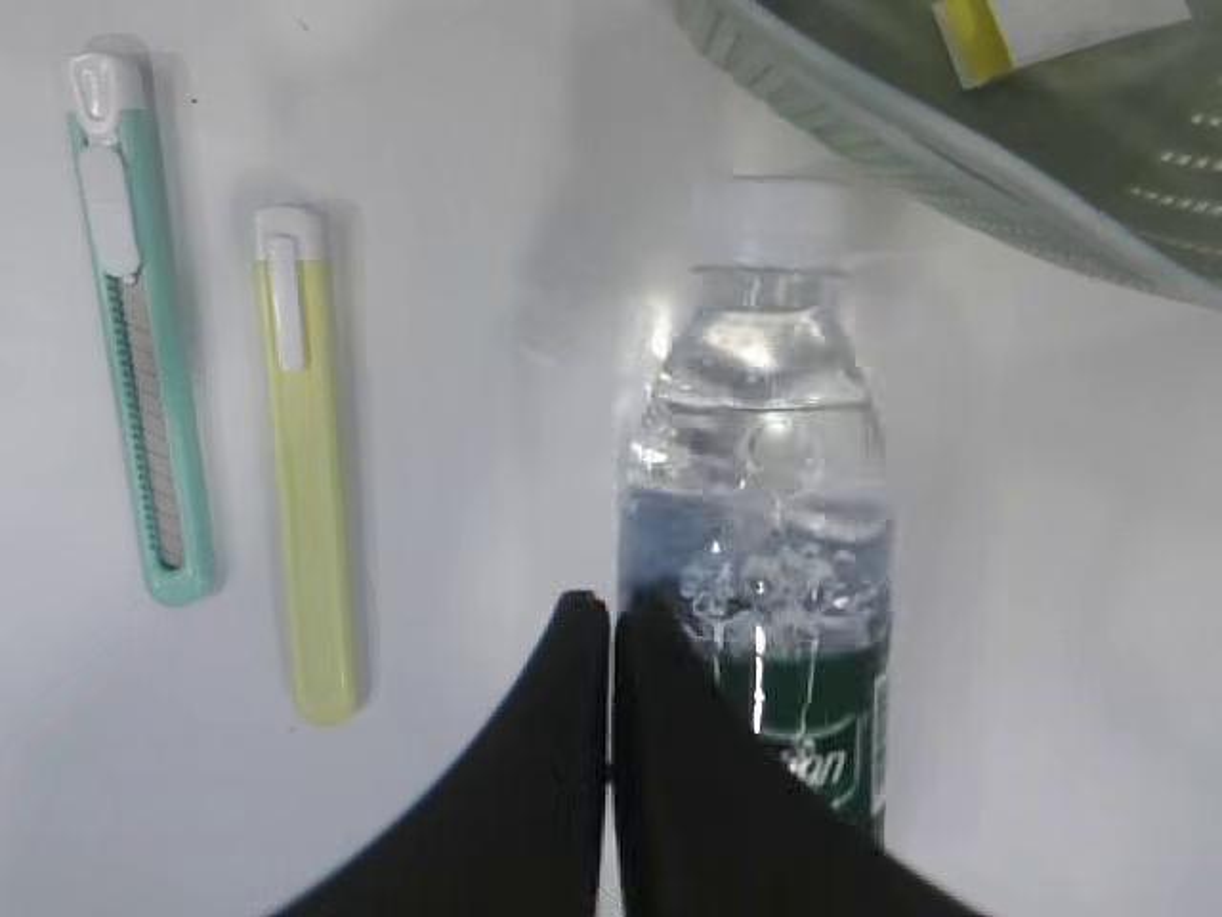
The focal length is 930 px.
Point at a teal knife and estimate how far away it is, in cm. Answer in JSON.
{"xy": [140, 325], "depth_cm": 21.5}
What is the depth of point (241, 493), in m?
0.232
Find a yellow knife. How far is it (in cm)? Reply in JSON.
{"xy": [310, 461], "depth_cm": 22.2}
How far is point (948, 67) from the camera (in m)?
0.219
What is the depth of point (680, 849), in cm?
6.7
